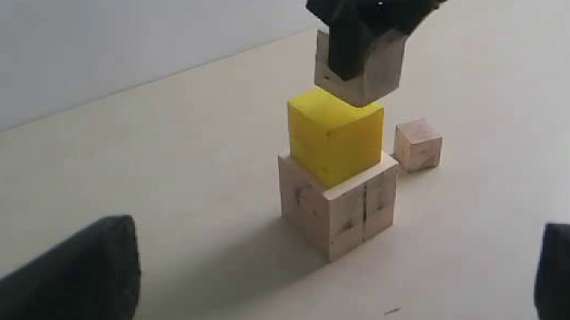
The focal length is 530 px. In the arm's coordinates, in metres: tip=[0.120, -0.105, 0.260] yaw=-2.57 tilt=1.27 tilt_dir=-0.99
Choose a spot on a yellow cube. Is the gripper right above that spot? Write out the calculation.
Yellow cube: pixel (336, 135)
Spot straight below the gripper: below the picture
Offset right in the picture ≈ -0.004 m
Offset up in the picture ≈ 0.252 m
Picture right, in the arm's axes = (cos(yaw), sin(yaw)) = (cos(-2.57), sin(-2.57)) = (-0.841, -0.541)
Picture up, in the arm's axes = (-sin(yaw), cos(yaw)) = (0.541, -0.841)
Move = offset right × picture right + offset up × picture up = -0.004 × (-0.841, -0.541) + 0.252 × (0.541, -0.841) = (0.140, -0.210) m
Goal = tip + move = (0.120, -0.105) + (0.140, -0.210) = (0.260, -0.315) m
Length of the move = √(0.140² + (-0.210)²) = 0.252 m
Lined up (within 0.02 m)? 0.252 ≥ 0.02, so no
